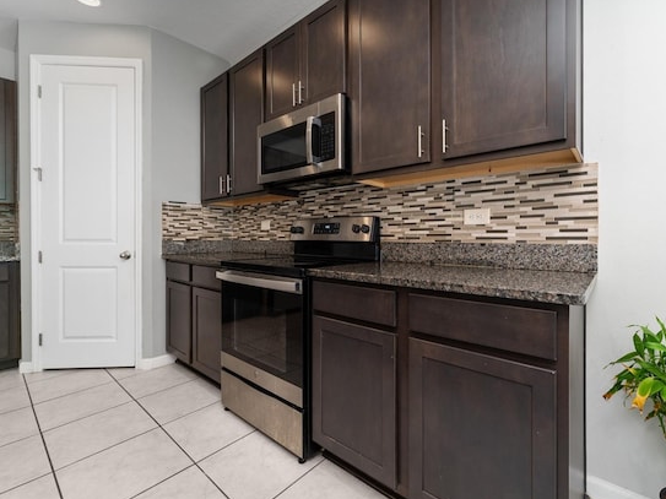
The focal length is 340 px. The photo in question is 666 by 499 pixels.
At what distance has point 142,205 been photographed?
2744mm

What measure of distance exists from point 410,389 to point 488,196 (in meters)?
0.96

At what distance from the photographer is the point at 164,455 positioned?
5.42ft

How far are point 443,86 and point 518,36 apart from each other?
303 millimetres

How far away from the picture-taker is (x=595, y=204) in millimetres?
1309

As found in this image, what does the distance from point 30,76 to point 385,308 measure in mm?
3248

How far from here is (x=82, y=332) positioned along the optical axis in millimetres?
2713

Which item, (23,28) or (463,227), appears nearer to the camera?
(463,227)

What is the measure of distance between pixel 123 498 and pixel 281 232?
183 centimetres

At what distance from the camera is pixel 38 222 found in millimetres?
2634

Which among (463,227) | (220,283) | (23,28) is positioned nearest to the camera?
(463,227)

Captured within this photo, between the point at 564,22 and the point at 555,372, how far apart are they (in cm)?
114

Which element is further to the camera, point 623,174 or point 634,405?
point 623,174

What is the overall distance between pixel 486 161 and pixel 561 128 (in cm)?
27

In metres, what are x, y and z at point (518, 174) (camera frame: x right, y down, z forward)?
(0.84, -0.34, 1.49)

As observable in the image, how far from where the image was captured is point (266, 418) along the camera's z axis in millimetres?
1764

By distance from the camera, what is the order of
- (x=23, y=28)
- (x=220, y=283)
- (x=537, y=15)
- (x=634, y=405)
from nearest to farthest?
(x=634, y=405) < (x=537, y=15) < (x=220, y=283) < (x=23, y=28)

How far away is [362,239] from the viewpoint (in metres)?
1.99

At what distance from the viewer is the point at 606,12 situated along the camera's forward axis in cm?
127

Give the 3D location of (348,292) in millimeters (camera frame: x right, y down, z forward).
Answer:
(68, 178, 1398)

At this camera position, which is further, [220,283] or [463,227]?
[220,283]

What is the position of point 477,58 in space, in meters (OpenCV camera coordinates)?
(0.57, -0.75, 1.29)

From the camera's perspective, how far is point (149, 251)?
2756mm
